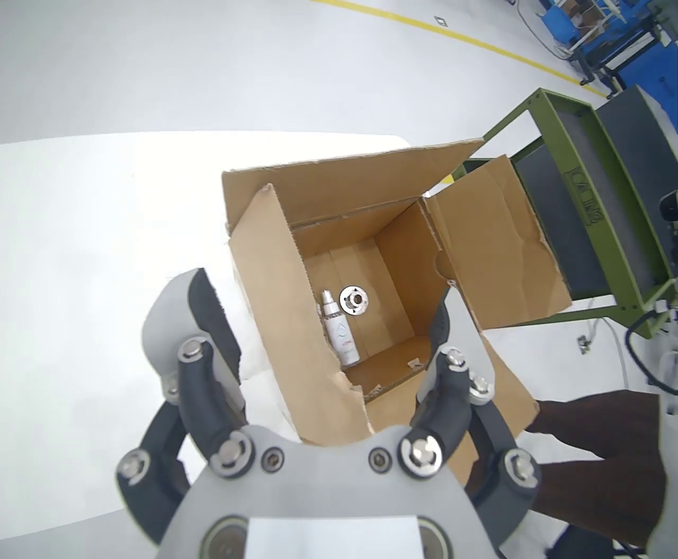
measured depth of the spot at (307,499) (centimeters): 5.1
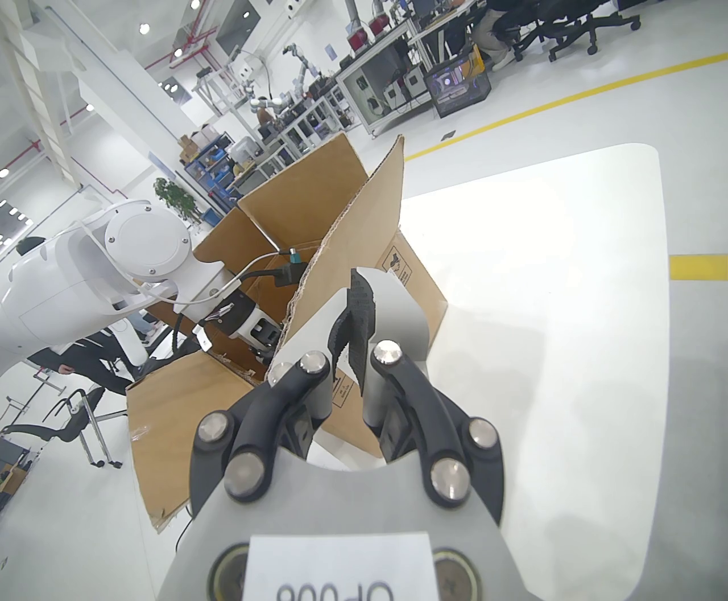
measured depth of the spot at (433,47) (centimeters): 273.8
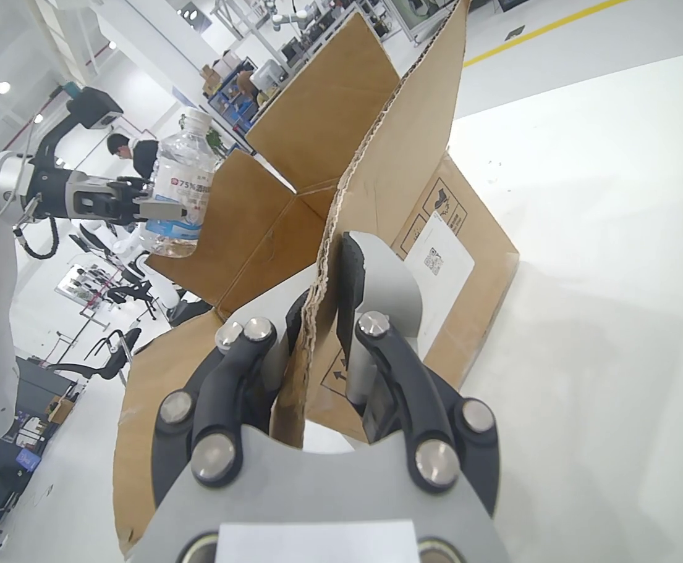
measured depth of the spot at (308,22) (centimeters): 463.6
